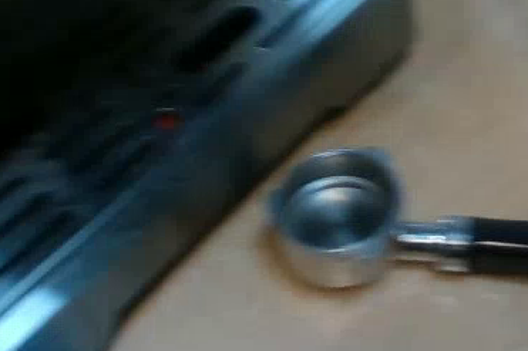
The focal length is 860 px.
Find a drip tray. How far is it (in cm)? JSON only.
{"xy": [3, 239], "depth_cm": 35.4}
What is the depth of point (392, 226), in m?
0.382
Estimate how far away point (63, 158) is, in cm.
38.0
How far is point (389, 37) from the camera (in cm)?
46.2
